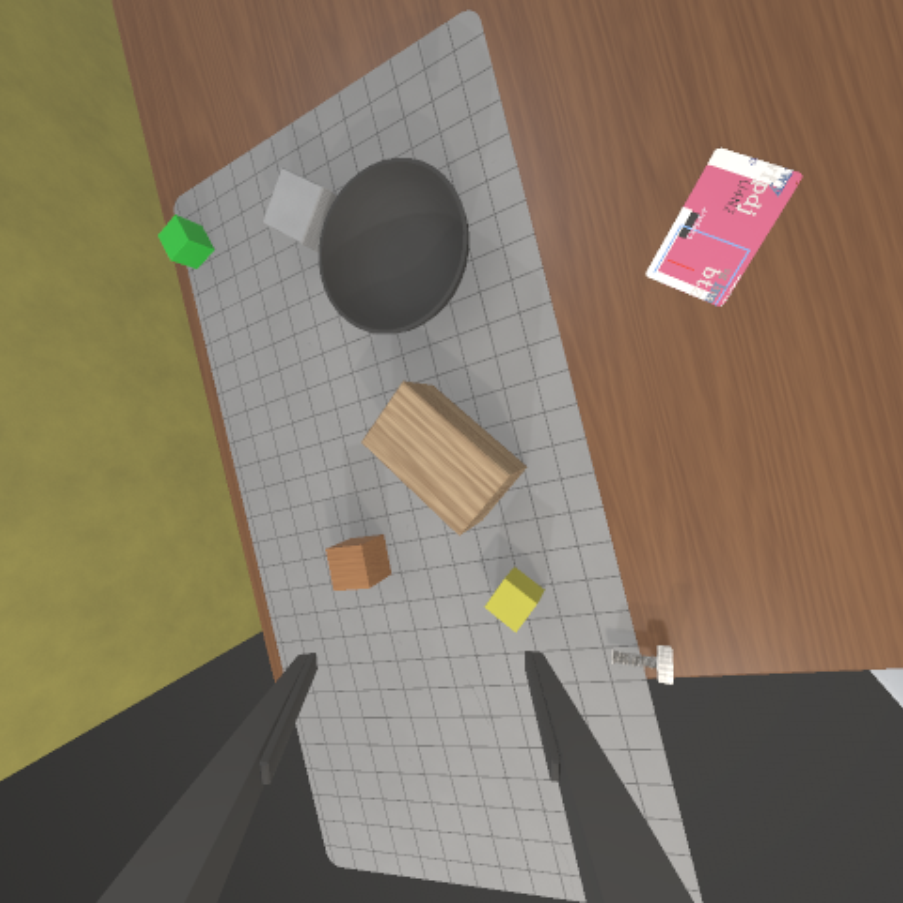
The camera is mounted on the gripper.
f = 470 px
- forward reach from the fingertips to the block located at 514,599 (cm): 18.4
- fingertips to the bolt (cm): 24.7
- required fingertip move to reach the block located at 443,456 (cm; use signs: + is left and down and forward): [-0.4, -1.9, 19.3]
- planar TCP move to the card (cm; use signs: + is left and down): [-18.5, -17.0]
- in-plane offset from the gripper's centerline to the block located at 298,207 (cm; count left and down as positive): [11.1, -20.0]
